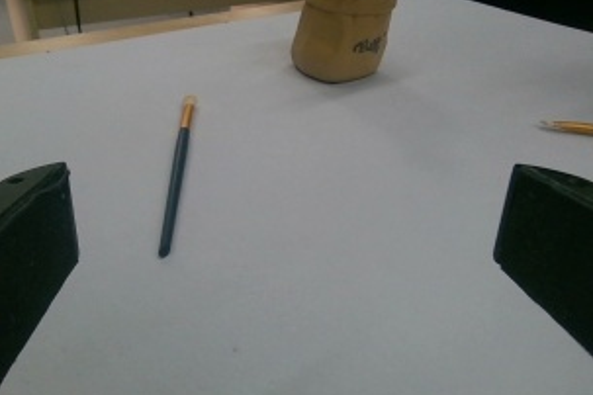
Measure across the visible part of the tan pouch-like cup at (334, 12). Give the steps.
Real size ≈ 7.3 cm
Edge pixels: (304, 4), (387, 27)
Size in pixels = √((387 - 304)² + (27 - 4)²) = 86 px
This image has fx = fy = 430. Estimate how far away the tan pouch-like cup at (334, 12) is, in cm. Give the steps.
Depth = focal length × real size / size in pixels = 430 × 7.3 / 86 = 36.5 cm
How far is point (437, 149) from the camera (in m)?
0.293
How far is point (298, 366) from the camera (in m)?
0.163
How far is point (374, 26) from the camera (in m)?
0.351
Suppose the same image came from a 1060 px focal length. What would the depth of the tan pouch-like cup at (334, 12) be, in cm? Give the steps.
Depth = focal length × real size / size in pixels = 1060 × 7.3 / 86 = 90.0 cm
